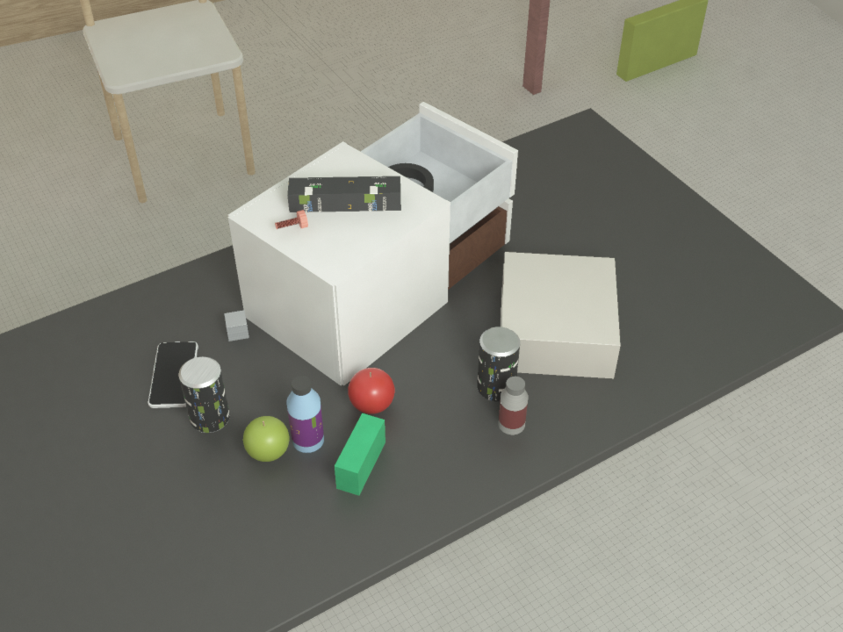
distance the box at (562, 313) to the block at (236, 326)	0.57m
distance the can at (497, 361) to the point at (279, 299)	0.39m
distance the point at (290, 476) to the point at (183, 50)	2.10m
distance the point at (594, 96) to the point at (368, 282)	2.53m
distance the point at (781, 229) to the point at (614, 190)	1.51m
